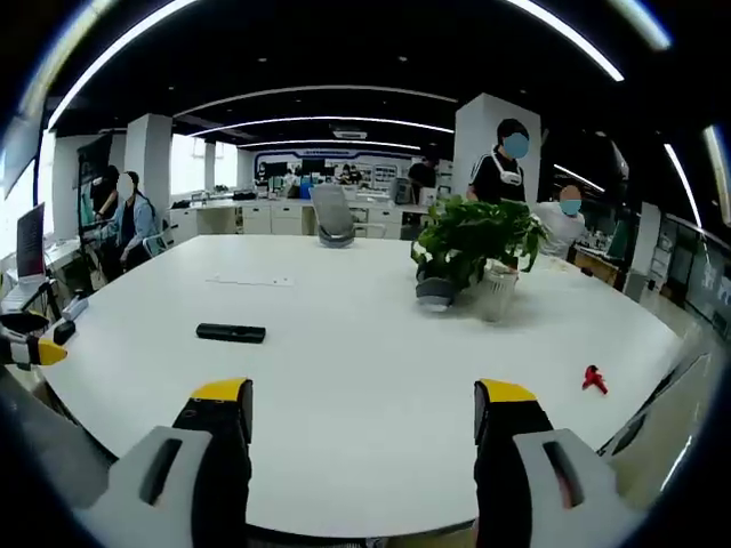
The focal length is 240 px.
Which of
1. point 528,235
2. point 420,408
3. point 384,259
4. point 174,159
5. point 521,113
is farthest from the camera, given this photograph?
point 174,159

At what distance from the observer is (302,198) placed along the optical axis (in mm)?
3203

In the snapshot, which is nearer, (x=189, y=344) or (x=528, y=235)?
(x=189, y=344)

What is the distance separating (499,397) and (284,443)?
26.0 centimetres

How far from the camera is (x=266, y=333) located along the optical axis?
1.435ft

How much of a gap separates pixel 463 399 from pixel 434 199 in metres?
3.24

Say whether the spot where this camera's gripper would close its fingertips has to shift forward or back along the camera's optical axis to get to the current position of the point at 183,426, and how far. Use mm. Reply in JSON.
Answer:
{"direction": "back", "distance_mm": 70}

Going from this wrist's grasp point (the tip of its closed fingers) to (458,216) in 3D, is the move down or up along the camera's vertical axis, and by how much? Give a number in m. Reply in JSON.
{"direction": "up", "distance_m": 0.206}

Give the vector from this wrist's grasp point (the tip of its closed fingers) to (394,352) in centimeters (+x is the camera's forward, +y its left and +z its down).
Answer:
(29.3, -4.5, 8.4)

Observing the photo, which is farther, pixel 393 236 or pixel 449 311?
pixel 393 236

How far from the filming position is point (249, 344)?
0.40 meters

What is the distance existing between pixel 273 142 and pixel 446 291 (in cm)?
582.2

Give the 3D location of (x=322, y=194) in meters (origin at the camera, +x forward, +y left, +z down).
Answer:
(1.694, 0.302, -0.596)

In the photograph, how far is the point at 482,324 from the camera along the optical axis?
51.4 centimetres

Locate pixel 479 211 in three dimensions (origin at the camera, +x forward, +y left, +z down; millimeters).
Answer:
(557, -297, -164)

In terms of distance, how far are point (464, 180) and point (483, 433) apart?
3.24 metres

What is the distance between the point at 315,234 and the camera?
2.96 meters

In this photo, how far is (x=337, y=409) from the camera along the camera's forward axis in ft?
0.96

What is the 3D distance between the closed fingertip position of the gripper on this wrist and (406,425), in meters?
0.21

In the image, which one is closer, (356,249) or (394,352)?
(394,352)

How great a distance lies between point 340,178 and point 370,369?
499.9cm

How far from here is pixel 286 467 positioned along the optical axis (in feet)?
0.65

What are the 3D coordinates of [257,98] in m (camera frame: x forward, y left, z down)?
(3.054, 1.840, -3.066)

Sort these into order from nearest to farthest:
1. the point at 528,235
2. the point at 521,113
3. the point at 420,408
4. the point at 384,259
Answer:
the point at 420,408 < the point at 528,235 < the point at 384,259 < the point at 521,113

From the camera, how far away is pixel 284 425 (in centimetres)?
25.6

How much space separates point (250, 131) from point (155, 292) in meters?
5.68

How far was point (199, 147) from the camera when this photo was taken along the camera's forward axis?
3.91 metres
